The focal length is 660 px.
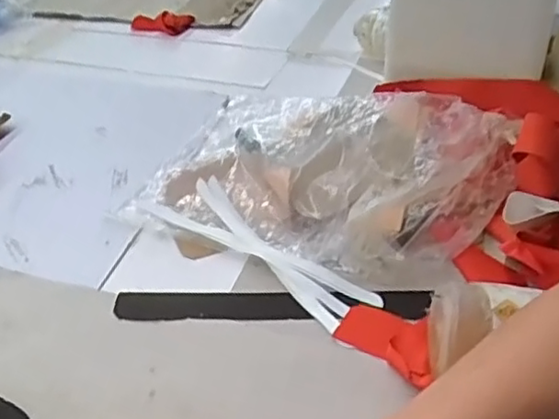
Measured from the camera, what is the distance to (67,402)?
1.387 feet

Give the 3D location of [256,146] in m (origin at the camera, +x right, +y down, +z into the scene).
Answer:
(-0.023, -0.063, 0.655)

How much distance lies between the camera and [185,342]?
0.460 m

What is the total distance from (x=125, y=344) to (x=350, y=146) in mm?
244

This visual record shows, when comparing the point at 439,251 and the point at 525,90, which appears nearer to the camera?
the point at 439,251

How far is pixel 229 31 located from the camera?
0.977 meters

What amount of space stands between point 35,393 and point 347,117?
37.9 centimetres

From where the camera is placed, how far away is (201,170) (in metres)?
0.639

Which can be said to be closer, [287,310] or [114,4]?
[287,310]

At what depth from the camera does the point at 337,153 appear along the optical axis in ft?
1.843

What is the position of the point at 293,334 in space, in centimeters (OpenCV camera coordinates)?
(1.0, 8.8, 46.3)

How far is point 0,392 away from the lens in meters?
0.429

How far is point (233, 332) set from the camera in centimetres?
46.5

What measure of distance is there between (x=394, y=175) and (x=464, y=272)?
0.092 m

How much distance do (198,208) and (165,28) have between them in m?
0.466

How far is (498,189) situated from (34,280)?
0.391 m

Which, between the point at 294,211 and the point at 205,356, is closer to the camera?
the point at 205,356

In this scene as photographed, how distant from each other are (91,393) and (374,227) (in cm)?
24.0

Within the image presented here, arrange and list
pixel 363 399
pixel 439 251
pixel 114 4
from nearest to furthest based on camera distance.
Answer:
pixel 363 399 < pixel 439 251 < pixel 114 4

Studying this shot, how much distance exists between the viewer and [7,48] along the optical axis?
37.26 inches

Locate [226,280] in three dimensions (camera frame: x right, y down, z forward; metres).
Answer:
(-0.041, 0.056, 0.512)

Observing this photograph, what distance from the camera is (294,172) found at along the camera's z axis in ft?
1.846

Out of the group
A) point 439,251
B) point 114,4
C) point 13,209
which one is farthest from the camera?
point 114,4
